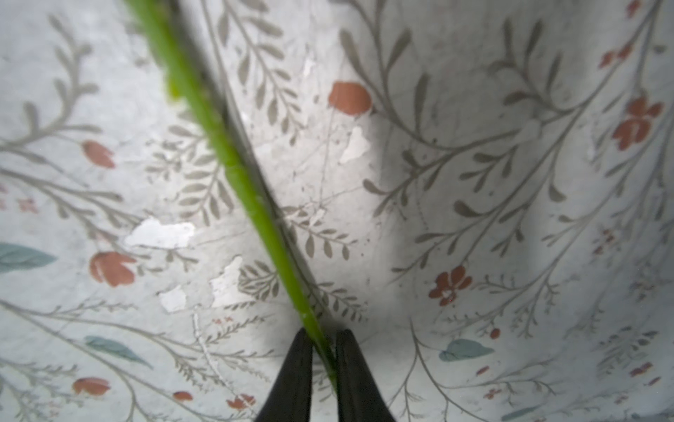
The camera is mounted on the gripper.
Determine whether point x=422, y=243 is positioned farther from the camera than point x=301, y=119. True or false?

true

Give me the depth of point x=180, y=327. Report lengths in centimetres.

8.1 centimeters

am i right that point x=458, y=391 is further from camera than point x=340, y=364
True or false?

true

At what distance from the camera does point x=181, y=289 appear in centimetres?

7.4 centimeters

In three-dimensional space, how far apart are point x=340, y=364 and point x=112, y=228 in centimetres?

7.7 centimeters

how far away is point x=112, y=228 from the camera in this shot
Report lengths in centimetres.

6.2 centimeters

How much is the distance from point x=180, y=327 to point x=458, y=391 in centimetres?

15.1 centimeters

